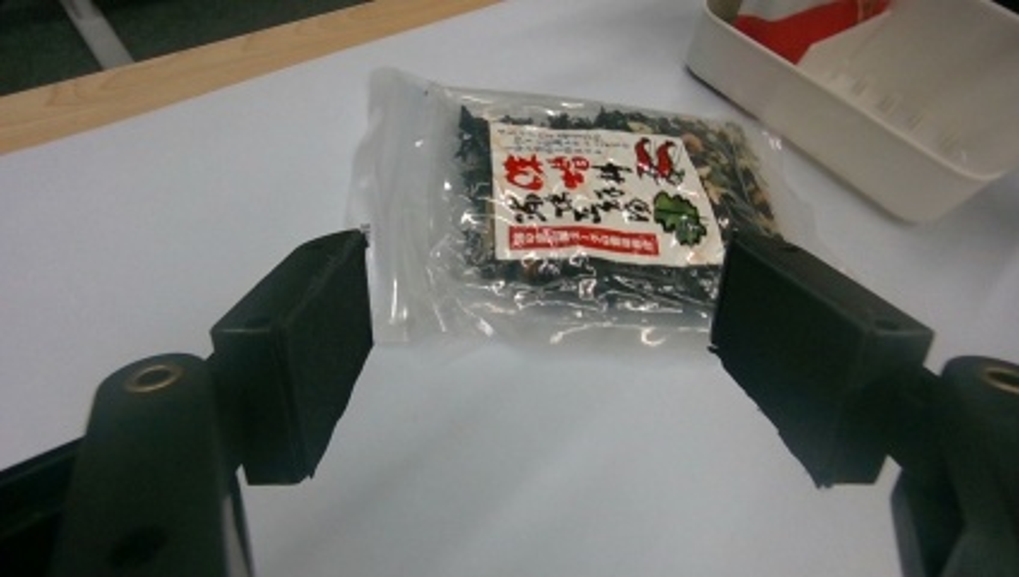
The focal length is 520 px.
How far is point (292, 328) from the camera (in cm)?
7.3
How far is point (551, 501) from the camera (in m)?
0.212
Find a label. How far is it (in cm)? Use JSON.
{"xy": [599, 195], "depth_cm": 28.0}
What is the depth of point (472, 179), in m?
0.280
